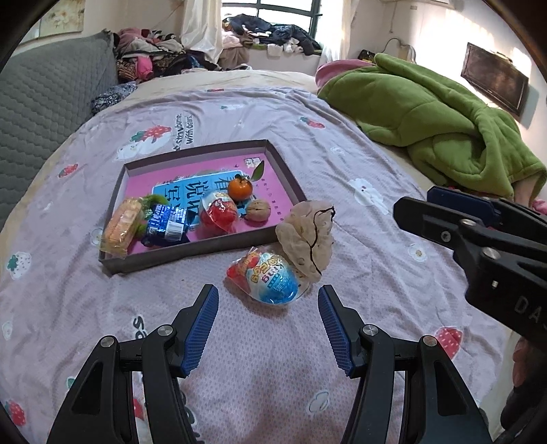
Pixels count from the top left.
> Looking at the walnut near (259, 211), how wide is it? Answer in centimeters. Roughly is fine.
3 cm, roughly.
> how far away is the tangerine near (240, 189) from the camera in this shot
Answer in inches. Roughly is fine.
12 in, roughly.
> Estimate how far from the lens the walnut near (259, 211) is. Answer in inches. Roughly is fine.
About 11 in.
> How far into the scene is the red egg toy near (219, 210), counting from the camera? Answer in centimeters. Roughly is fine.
25 cm or so.
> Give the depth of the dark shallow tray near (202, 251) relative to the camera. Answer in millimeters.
It's roughly 254 mm from the lens.
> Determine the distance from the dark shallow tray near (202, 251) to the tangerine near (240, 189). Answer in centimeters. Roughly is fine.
~11 cm
